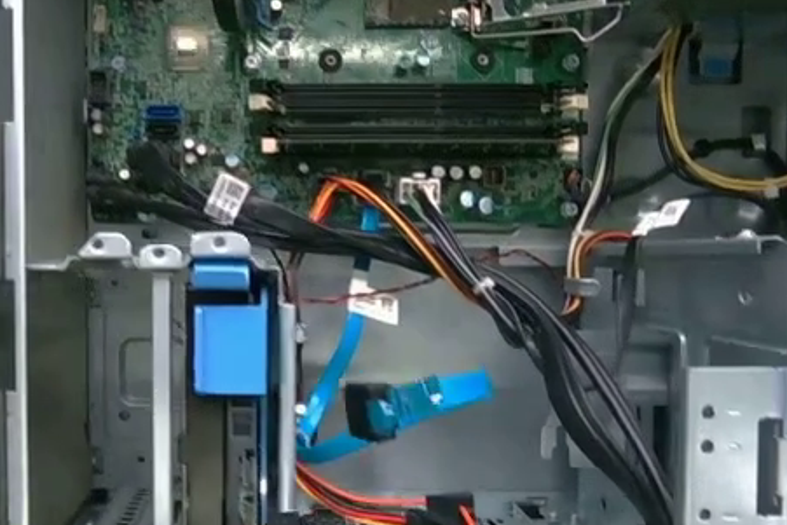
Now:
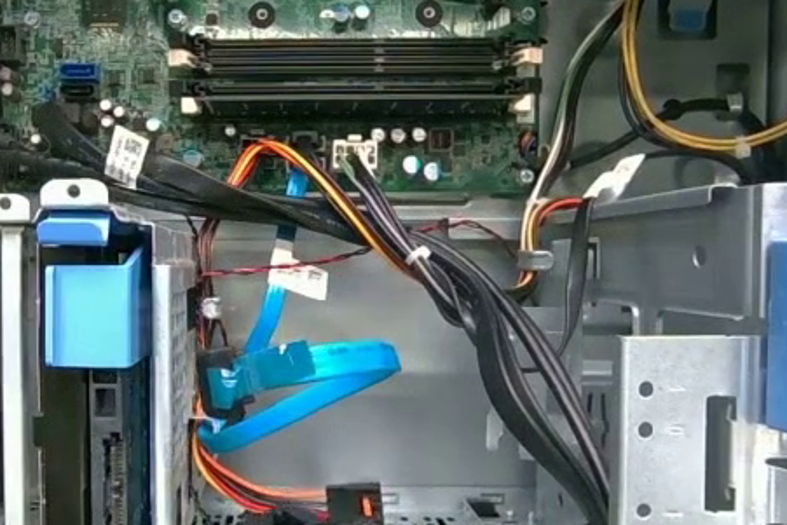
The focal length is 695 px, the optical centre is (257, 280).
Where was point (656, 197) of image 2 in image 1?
[704, 243]
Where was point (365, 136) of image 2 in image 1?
[427, 174]
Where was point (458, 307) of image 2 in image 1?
[521, 333]
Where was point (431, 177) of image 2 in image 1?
[486, 209]
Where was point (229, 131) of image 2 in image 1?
[303, 168]
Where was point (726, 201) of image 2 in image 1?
[773, 251]
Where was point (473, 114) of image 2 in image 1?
[523, 153]
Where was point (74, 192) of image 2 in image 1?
[219, 243]
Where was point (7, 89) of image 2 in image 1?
[98, 129]
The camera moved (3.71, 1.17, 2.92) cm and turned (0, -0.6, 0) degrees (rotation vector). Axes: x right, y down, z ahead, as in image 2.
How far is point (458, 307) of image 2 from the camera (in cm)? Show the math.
Match in image 1: (521, 333)
Lens distortion: small
Without the rotation = (521, 333) rotated by (0, 0.6, 0) degrees = (529, 333)
Disparity in x = 529 − 458 = 71 px
Pixels from centre = 529 − 257 = 272 px
Depth = (focal length × move right − pixels from centre × move ahead) ÷ disparity = (695 × 3.71 − 272 × 2.92) ÷ 71 = (2578.45 − 794.24) ÷ 71 = 1784.21 ÷ 71 = 25.1 cm
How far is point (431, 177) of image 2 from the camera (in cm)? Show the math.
Match in image 1: (486, 209)
Lens distortion: small
Without the rotation = (486, 209) rotated by (0, 0.6, 0) degrees = (494, 209)
Disparity in x = 494 − 431 = 63 px
Pixels from centre = 494 − 257 = 237 px
Depth = (focal length × move right − pixels from centre × move ahead) ÷ disparity = (695 × 3.71 − 237 × 2.92) ÷ 63 = (2578.45 − 692.04) ÷ 63 = 1886.41 ÷ 63 = 29.9 cm
